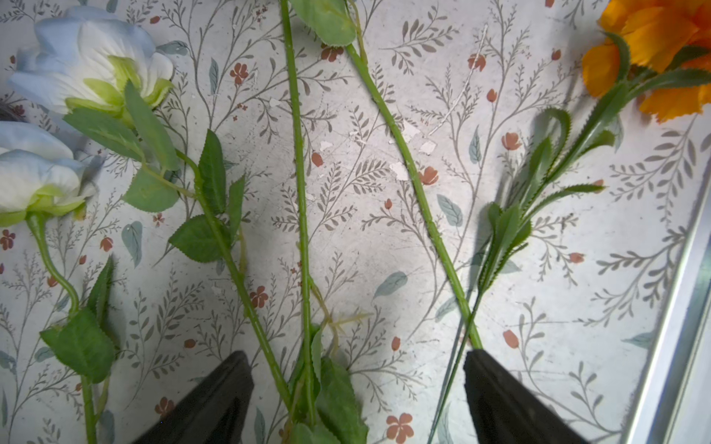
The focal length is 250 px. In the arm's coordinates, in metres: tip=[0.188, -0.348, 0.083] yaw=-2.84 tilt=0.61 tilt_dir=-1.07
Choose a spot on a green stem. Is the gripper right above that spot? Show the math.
Green stem: at (307, 326)
Spot straight below the gripper: (371, 316)
Error right in the picture ≈ -0.043 m
Error up in the picture ≈ -0.006 m
Picture right, in the arm's axes = (cos(yaw), sin(yaw)) = (cos(-2.84), sin(-2.84)) = (-0.955, -0.297)
Picture up, in the arm's axes = (-sin(yaw), cos(yaw)) = (0.297, -0.955)
Move = error right * picture right + error up * picture up = -0.043 * (-0.955, -0.297) + (-0.006) * (0.297, -0.955) = (0.039, 0.019) m
Target = tip + move = (0.188, -0.348) + (0.039, 0.019) = (0.227, -0.329) m
Length of the move = sqrt(0.039^2 + 0.019^2) = 0.043 m
Lined up (within 0.02 m)? 0.043 >= 0.02, so no
